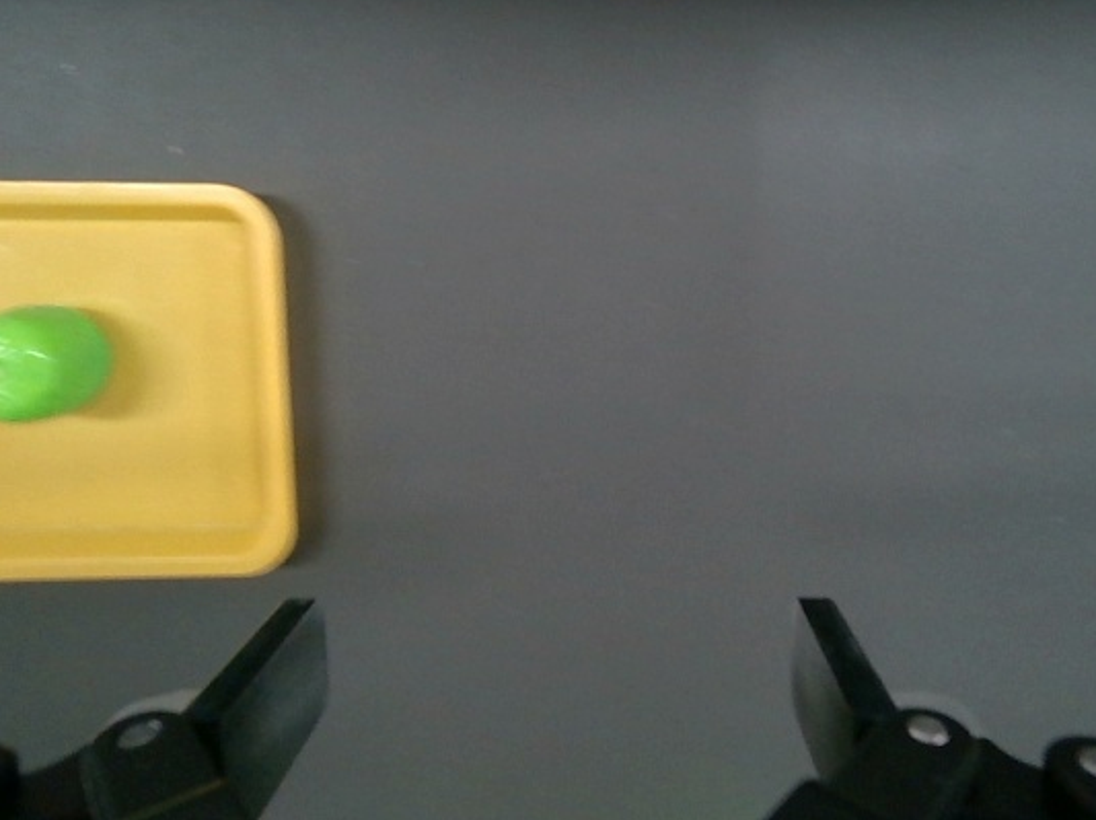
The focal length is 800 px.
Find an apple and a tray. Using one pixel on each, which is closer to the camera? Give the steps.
Apple: at (29, 362), depth ≈ 46.9 cm
Tray: at (159, 467), depth ≈ 56.0 cm
Compare the depths: 46.9 < 56.0
Answer: apple
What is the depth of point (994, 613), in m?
0.626
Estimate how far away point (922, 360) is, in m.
0.588
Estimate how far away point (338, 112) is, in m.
0.530
